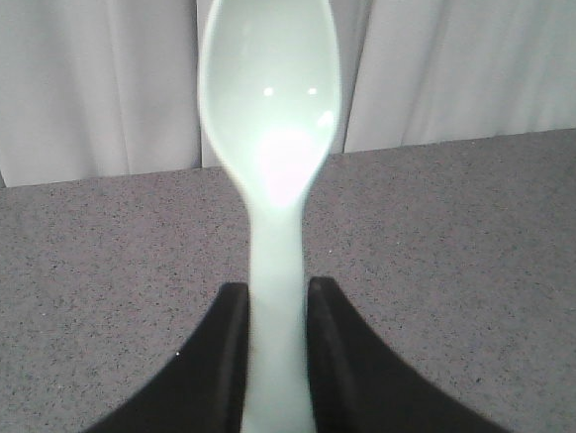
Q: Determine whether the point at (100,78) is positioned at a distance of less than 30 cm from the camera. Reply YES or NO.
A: NO
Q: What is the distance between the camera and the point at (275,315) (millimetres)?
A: 108 mm
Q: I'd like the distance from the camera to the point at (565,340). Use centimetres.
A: 55.2 cm
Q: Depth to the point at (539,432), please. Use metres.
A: 0.474 m
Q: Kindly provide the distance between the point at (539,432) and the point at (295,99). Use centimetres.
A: 46.6 cm
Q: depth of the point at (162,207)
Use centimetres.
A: 66.0 cm
